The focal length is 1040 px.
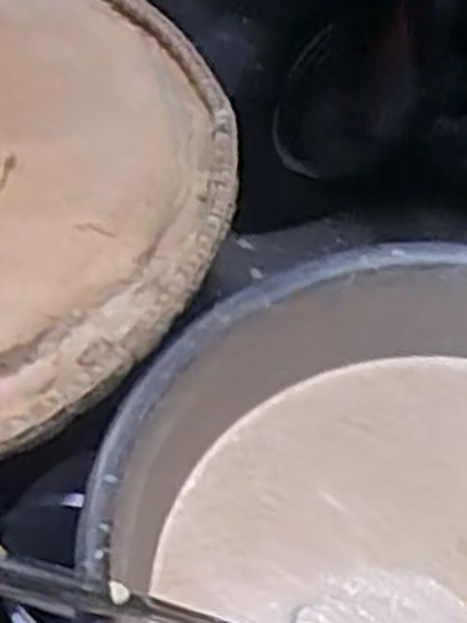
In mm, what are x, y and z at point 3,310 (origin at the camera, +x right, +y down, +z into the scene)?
(-175, 0, 801)

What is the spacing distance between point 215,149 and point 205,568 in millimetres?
406

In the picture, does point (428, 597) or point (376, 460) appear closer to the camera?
point (428, 597)

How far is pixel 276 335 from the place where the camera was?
91.1 cm

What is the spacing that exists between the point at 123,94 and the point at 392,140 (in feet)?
1.43

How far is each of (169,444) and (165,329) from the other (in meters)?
0.09

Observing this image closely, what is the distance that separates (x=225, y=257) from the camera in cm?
154.2

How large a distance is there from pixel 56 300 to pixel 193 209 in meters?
0.19

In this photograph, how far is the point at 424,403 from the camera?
0.94 metres

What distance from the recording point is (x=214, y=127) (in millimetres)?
1021

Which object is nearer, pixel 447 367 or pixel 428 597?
pixel 428 597

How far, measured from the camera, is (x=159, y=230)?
0.92 metres

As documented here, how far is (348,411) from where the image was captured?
93.1cm

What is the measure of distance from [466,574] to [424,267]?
274mm

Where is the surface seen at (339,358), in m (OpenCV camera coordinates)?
(0.098, 0.044, 0.960)

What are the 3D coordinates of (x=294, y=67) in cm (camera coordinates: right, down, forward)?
(8.1, -31.9, 137.6)

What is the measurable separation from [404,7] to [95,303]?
55.7 cm

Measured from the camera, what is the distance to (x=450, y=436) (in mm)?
923

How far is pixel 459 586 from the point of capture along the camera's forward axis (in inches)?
32.49

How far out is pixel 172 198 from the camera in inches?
37.39

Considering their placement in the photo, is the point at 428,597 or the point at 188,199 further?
the point at 188,199
